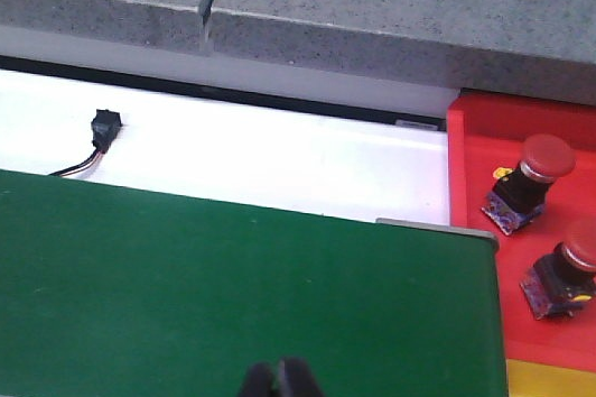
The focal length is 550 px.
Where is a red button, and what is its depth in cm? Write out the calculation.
Pixel: (548, 154)
Edges: (522, 151), (574, 159)
Apparent span = √((574 - 522)² + (159 - 151)²) = 53 px
Physical span ≈ 3.6 cm
Distance = focal length × physical span / apparent span = 550 × 3.6 / 53 = 37.4 cm
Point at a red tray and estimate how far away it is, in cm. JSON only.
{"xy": [489, 126], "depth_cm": 49.3}
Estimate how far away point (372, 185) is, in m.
0.470
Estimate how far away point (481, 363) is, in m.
0.305
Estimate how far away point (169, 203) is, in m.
0.359
